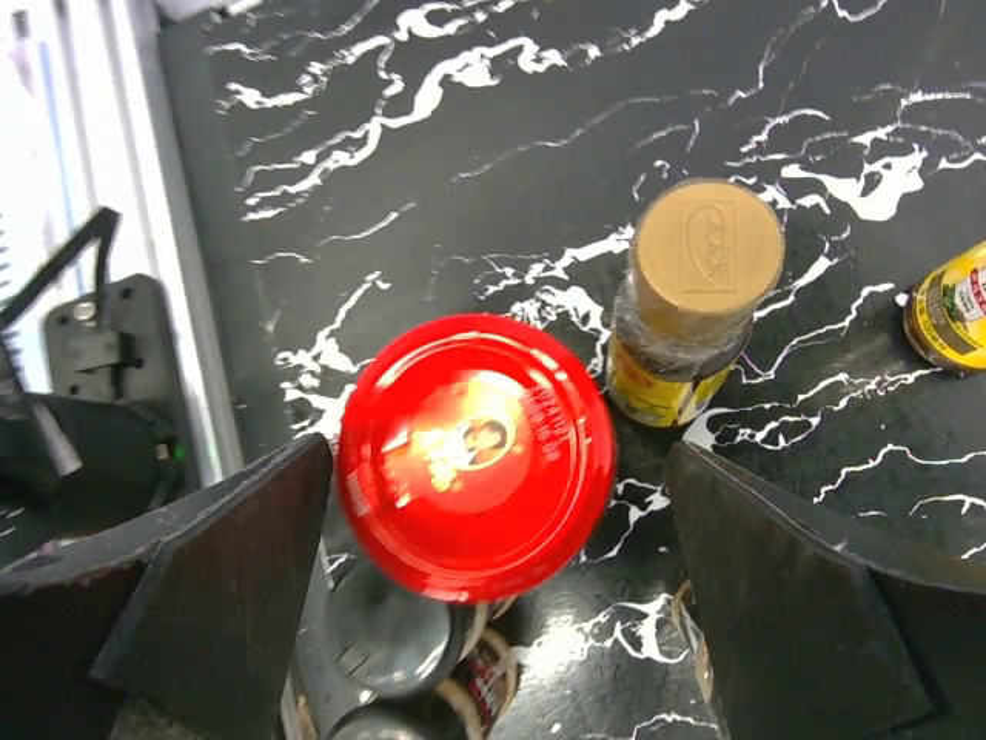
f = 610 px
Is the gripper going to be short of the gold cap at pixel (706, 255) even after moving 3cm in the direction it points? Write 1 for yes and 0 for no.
0

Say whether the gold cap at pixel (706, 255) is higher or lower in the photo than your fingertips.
Higher

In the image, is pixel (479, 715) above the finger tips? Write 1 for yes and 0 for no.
0

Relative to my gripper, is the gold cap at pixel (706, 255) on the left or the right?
Right

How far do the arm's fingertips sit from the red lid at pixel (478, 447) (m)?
Around 0.015m

